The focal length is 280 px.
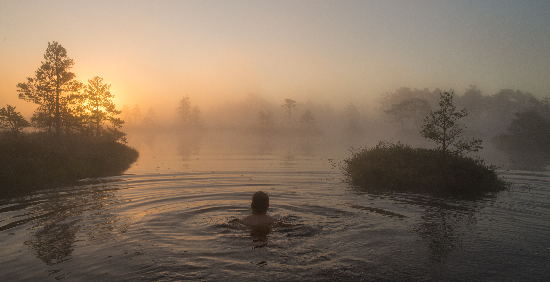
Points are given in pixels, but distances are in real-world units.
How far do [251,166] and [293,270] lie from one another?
19583 millimetres

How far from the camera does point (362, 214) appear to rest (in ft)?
30.7

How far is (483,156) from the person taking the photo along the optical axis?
1551 inches

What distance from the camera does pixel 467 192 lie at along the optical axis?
1438cm

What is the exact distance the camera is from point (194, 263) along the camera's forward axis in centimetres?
558

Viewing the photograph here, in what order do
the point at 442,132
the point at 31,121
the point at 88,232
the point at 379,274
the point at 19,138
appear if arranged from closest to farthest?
1. the point at 379,274
2. the point at 88,232
3. the point at 442,132
4. the point at 19,138
5. the point at 31,121

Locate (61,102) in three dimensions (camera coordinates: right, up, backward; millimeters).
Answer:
(-24649, 4395, -32062)

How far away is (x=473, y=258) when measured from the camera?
5918 millimetres

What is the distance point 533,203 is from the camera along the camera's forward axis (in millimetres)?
11617

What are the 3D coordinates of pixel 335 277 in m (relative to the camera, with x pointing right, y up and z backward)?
(1.11, -2.49, -5.08)

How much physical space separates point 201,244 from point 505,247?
23.6 ft

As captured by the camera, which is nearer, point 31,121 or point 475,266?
point 475,266

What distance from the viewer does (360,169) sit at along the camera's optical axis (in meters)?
17.7

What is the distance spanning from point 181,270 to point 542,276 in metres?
6.78

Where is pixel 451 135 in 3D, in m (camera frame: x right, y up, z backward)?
(10.41, 0.31, -16.36)

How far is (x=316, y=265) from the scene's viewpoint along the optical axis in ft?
18.2

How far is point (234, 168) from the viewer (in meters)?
23.3

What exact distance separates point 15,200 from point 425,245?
590 inches

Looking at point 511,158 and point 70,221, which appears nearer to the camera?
point 70,221

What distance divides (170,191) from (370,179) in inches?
451

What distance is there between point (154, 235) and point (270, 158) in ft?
85.9

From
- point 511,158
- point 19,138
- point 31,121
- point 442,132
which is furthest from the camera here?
point 511,158

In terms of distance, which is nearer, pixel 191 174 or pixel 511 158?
pixel 191 174
